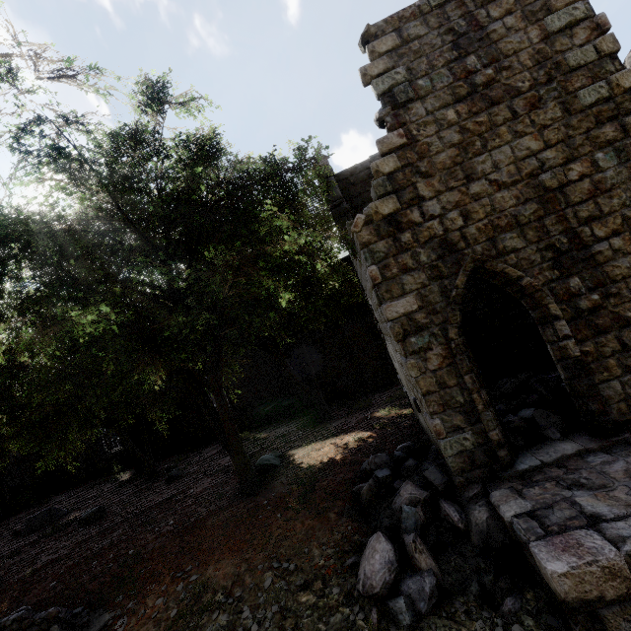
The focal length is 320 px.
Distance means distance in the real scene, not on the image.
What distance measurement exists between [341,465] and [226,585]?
408cm

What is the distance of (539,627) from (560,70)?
9.56 meters

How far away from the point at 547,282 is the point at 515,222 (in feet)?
4.40

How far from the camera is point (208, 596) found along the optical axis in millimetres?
6418

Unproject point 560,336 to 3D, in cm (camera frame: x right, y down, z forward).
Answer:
(470, 41, 606)

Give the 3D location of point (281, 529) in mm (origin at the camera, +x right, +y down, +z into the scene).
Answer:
(-812, 5116, 7527)

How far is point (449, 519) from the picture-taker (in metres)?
5.80

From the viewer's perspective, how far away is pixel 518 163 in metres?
6.34

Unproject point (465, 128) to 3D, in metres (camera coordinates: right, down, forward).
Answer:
(3.11, -3.86, 6.52)

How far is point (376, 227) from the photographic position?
671 centimetres

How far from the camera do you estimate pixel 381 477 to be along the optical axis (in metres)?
7.48

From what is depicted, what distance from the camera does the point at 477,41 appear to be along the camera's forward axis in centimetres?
655

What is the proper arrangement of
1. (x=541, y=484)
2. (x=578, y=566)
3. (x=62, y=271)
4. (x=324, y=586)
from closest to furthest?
1. (x=578, y=566)
2. (x=541, y=484)
3. (x=324, y=586)
4. (x=62, y=271)

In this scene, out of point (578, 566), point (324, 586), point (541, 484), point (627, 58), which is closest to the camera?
point (578, 566)

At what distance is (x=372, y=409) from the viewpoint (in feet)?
48.8

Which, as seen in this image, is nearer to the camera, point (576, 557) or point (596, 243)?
point (576, 557)

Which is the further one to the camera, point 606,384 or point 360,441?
point 360,441

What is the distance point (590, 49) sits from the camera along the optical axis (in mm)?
6176

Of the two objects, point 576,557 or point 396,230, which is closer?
point 576,557

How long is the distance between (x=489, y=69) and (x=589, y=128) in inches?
89.9

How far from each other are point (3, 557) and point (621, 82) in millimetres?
22310

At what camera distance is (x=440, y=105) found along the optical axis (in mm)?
6613

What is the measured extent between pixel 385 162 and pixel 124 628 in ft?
35.7
